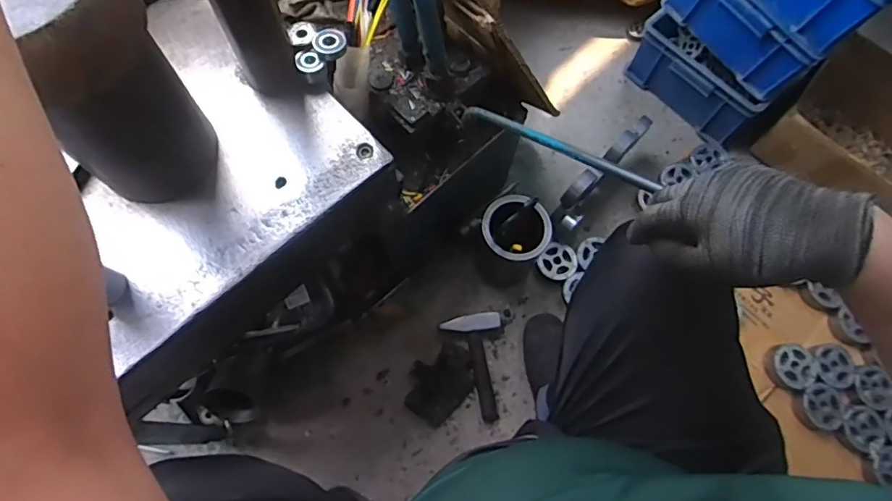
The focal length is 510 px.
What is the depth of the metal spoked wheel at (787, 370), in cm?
90.7
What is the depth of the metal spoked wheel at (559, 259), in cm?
102.3
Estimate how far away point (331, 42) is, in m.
0.613
